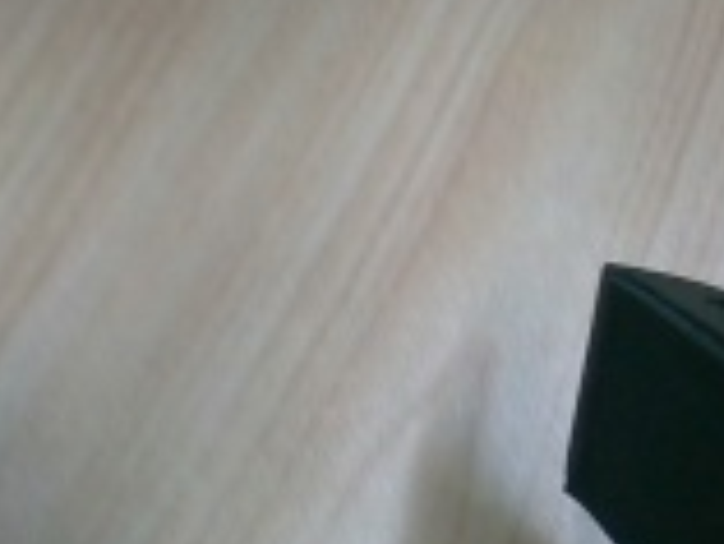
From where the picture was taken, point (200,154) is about 0.129 metres away.
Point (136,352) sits 0.114 metres from the camera.
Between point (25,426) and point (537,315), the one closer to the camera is point (25,426).
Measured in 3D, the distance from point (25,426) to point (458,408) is 0.049 metres.
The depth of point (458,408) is 0.120 metres.
